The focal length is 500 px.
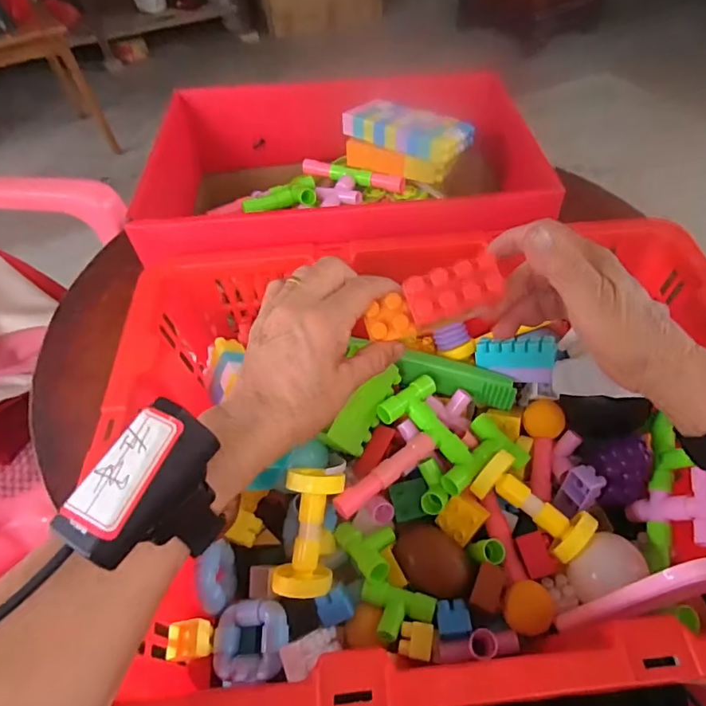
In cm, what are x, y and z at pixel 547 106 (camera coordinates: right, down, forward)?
(72.0, -90.3, 185.2)

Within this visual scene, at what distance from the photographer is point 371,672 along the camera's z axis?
0.24 m

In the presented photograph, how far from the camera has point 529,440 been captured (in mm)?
434

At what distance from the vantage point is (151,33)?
2.18 meters

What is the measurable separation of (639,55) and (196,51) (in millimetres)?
1851

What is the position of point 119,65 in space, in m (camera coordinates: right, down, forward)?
(-0.923, -1.141, 2.165)

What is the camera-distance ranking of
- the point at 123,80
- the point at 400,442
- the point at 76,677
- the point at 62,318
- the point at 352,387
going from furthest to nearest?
the point at 123,80
the point at 62,318
the point at 400,442
the point at 352,387
the point at 76,677

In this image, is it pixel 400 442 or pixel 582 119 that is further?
pixel 582 119

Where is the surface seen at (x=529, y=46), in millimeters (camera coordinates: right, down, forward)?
(695, -1190, 1982)

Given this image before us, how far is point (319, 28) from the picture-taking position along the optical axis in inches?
88.01

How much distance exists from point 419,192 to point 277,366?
1.245ft

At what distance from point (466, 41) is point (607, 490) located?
2.23m

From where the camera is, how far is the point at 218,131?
64.9 cm

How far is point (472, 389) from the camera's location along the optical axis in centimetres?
45.1

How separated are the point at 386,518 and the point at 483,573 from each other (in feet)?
0.29

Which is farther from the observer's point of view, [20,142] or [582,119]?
[20,142]

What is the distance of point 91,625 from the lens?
0.23m

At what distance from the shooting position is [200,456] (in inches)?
9.39

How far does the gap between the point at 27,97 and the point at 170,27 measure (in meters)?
0.65

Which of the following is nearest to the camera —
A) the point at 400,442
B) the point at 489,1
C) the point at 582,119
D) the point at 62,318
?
the point at 400,442

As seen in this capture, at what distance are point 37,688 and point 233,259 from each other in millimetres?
339

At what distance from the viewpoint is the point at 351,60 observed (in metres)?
2.31

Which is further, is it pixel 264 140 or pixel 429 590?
pixel 264 140
